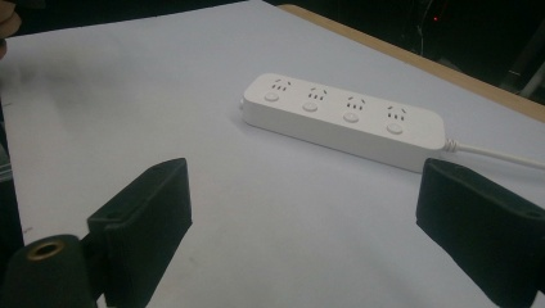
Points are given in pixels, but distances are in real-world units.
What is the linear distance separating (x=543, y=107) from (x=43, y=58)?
0.70m

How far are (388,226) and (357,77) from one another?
0.25 m

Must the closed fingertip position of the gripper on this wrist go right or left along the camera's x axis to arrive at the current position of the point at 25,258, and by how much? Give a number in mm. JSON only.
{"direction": "left", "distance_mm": 55}

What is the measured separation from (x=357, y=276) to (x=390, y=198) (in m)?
0.08

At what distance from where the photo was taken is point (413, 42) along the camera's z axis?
73.96 inches

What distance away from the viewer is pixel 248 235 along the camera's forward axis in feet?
0.69

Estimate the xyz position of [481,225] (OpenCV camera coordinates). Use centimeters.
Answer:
(5.6, 1.9, 7.4)

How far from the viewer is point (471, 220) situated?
0.08 meters

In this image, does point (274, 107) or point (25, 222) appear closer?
point (25, 222)

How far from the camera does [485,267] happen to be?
0.07 meters

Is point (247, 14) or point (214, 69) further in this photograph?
point (247, 14)

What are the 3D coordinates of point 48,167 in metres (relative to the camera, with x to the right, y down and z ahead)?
(-0.197, 0.012, 0.244)

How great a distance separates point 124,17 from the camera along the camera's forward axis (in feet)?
1.78

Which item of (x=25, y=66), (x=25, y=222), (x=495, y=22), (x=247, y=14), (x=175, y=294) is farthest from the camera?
(x=495, y=22)

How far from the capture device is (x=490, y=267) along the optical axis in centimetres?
7.2

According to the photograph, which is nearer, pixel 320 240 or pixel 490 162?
pixel 320 240

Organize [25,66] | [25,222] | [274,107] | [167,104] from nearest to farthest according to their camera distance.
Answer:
[25,222] → [274,107] → [167,104] → [25,66]

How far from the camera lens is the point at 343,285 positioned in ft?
0.61

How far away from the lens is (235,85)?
369 mm

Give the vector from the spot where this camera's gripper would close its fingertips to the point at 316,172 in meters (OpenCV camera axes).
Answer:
(0.033, 0.011, 0.148)

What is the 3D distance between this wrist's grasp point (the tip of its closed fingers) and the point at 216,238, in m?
0.12

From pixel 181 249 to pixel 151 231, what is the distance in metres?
0.14

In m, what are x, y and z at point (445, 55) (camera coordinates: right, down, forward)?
(1.063, -0.602, 1.702)

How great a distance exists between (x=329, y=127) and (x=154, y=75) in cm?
25.1

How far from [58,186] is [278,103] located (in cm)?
20.7

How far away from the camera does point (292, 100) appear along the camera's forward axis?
29.1cm

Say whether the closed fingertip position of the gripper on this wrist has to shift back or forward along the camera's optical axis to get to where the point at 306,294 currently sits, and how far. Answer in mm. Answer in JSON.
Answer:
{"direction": "forward", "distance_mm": 68}
